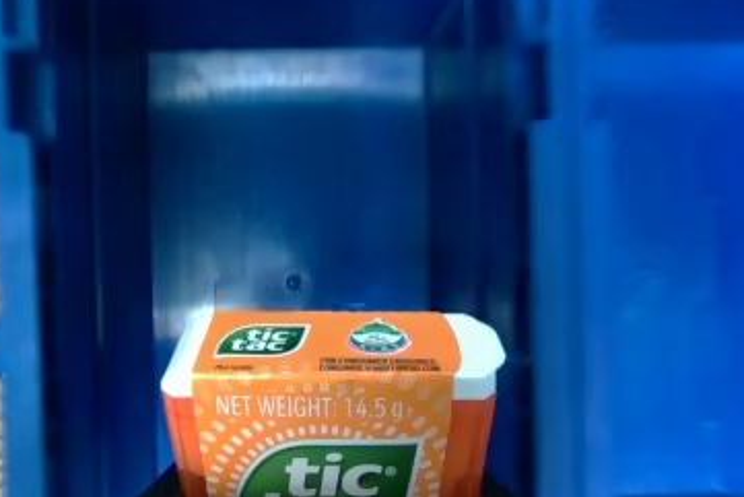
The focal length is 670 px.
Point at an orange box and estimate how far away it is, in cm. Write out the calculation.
Pixel: (328, 403)
Endpoints: (180, 471), (481, 471)
Apparent span = 481 - 180 = 301 px
Physical span ~ 3.4 cm
Depth = focal length * physical span / apparent span = 670 * 3.4 / 301 = 7.6 cm
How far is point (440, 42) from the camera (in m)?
0.172
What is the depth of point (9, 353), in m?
0.109
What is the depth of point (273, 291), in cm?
18.9
